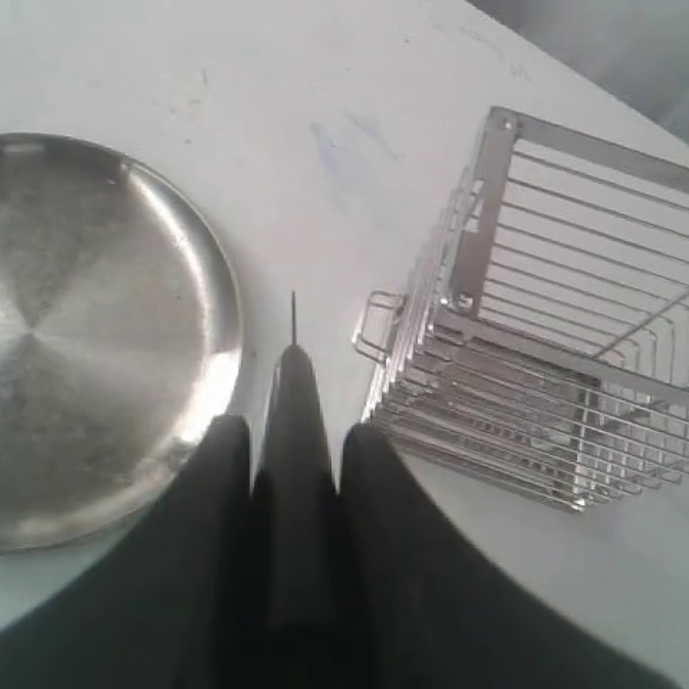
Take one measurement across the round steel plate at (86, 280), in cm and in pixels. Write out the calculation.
Real size ≈ 26.8 cm
Edges: (45, 137), (45, 546)
Apparent size = 546 - 137 = 409 px
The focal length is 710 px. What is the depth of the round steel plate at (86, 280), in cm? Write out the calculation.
Depth = focal length * real size / apparent size = 710 * 26.8 / 409 = 46.5 cm
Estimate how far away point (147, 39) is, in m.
0.565
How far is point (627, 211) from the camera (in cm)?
54.4
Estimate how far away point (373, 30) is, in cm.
59.3
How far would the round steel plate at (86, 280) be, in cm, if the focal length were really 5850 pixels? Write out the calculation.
Depth = focal length * real size / apparent size = 5850 * 26.8 / 409 = 383.3 cm
